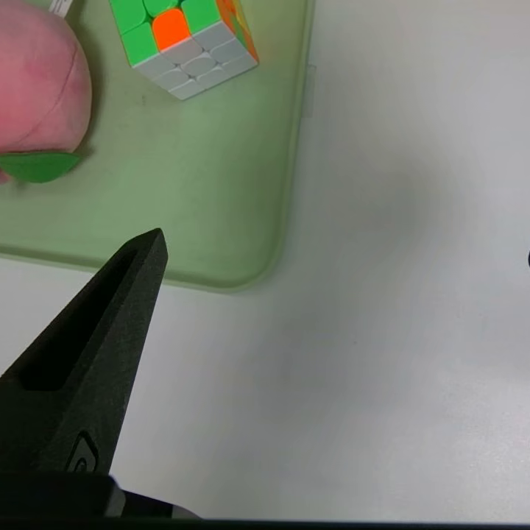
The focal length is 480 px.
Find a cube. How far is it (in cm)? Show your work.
Pixel: (188, 43)
Endpoints: (124, 49), (255, 49)
Apparent size = 255 - 124 = 131 px
True size ≈ 7.2 cm
Distance = focal length · true size / apparent size = 480 · 7.2 / 131 = 26.4 cm
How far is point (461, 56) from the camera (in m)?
0.264
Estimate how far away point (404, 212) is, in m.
0.271
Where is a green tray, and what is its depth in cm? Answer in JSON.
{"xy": [185, 170], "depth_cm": 30.3}
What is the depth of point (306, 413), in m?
0.285
